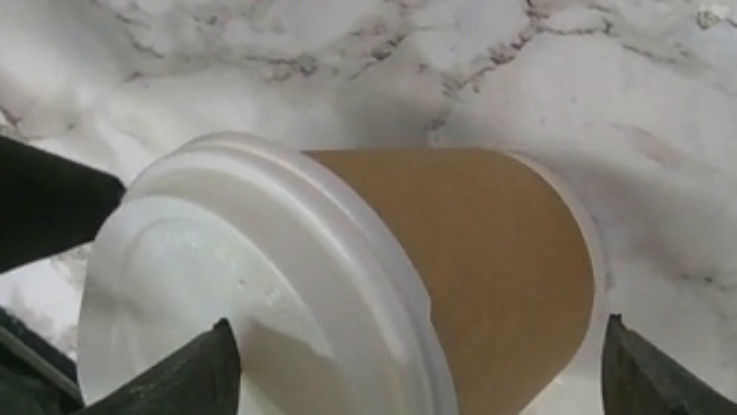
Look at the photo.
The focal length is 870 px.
With respect to the gripper, is the white lid @ (235,228) located on the left or on the right?
a: left b: right
a
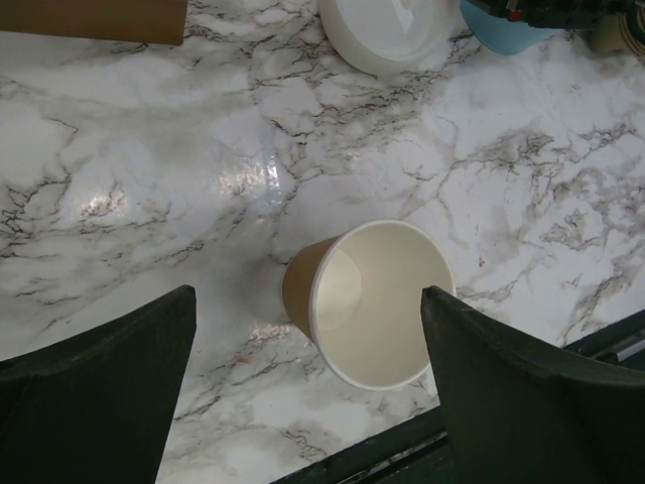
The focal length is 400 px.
With respect to the gripper, is the lid @ (381,35) located on the left or on the right?
a: right b: left
a
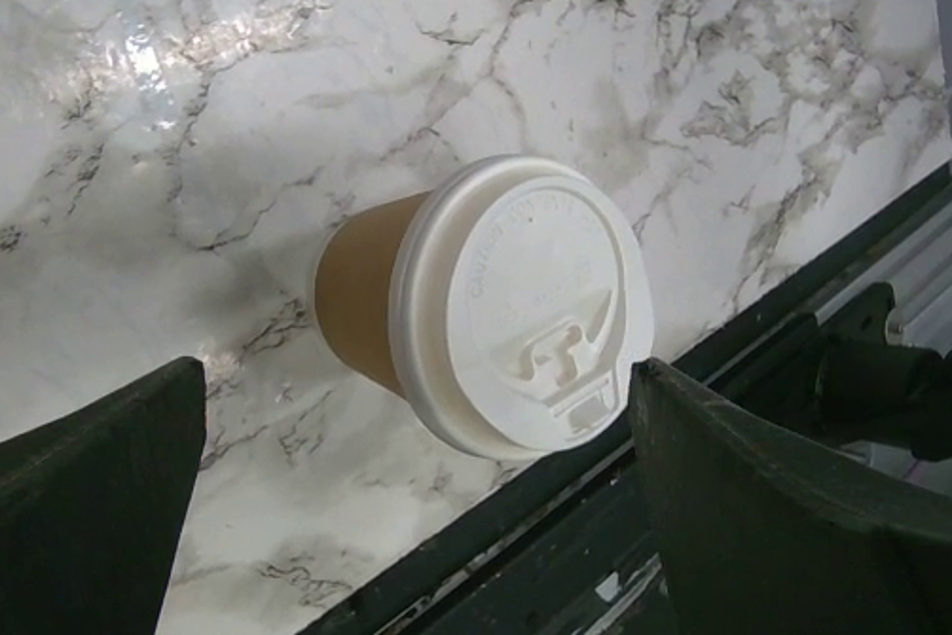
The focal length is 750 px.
With respect to the gripper, is the round white plastic lid @ (522,311) located on the left or on the right?
a: right b: left
a
